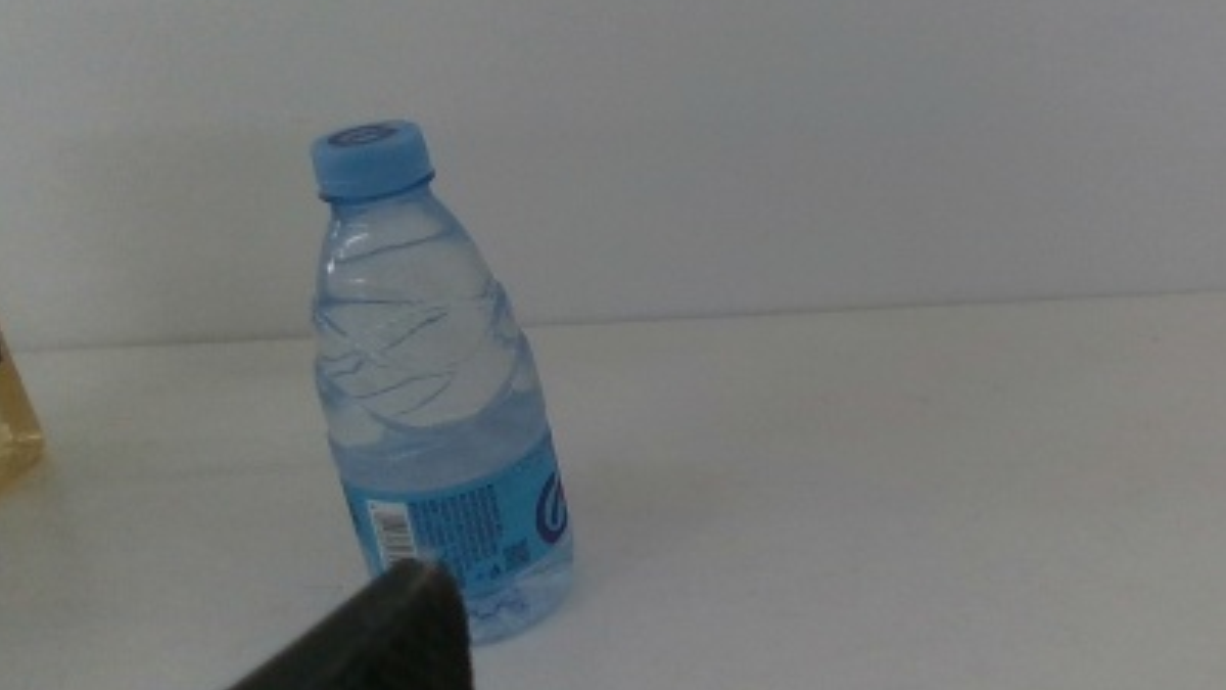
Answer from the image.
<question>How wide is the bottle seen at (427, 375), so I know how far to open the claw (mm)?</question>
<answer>61</answer>
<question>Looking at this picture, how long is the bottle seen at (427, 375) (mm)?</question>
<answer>162</answer>
